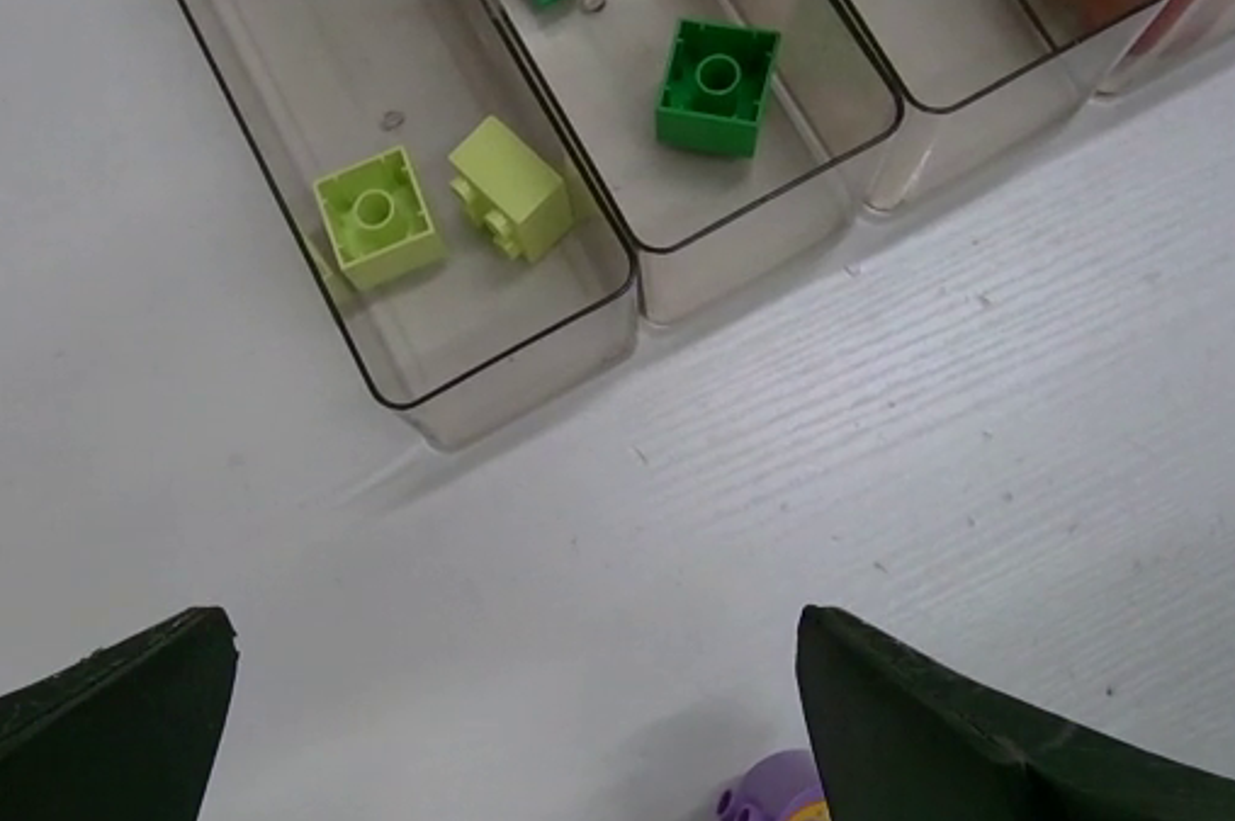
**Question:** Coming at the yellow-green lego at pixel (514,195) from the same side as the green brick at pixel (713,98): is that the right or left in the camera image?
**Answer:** right

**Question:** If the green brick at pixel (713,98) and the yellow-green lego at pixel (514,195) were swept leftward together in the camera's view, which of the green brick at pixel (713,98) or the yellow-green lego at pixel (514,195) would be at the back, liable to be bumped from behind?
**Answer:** the green brick

